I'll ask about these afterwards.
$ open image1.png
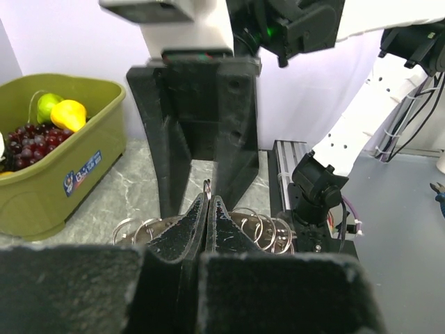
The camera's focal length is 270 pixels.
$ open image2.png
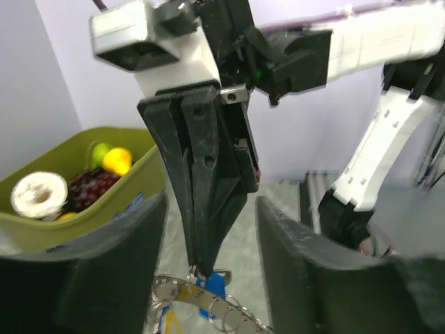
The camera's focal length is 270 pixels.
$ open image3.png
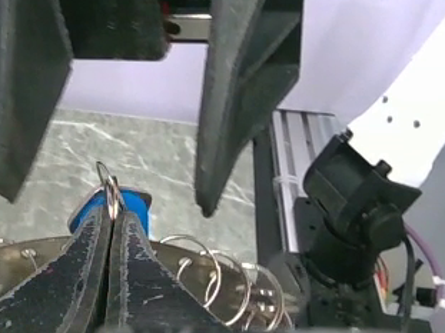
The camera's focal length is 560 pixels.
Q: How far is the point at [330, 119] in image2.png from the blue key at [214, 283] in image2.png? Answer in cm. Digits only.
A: 63.3
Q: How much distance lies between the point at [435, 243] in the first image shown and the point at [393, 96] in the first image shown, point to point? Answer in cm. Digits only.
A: 34.0
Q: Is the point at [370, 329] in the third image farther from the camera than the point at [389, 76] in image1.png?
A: Yes
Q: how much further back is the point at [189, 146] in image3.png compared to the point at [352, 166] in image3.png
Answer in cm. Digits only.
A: 23.6
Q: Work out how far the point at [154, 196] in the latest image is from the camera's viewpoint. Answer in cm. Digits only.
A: 63.9
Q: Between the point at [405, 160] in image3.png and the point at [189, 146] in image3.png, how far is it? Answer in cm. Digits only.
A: 31.5
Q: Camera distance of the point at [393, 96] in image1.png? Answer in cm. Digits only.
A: 39.4
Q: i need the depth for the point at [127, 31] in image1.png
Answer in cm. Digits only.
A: 64.6
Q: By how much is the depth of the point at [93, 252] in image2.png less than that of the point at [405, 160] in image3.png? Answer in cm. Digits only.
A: 40.3
